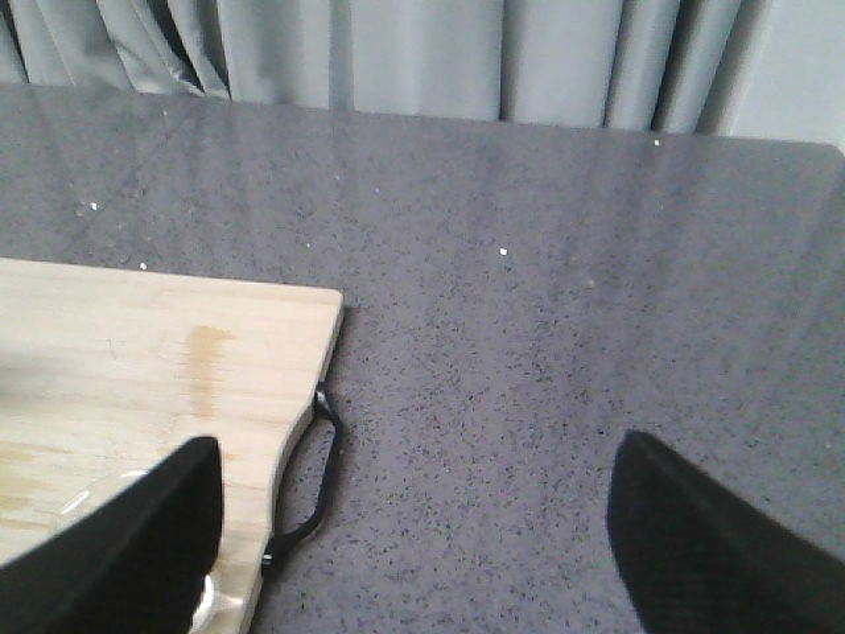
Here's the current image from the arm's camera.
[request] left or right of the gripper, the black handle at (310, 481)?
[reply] Left
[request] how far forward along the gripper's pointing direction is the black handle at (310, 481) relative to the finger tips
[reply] 18.6 centimetres
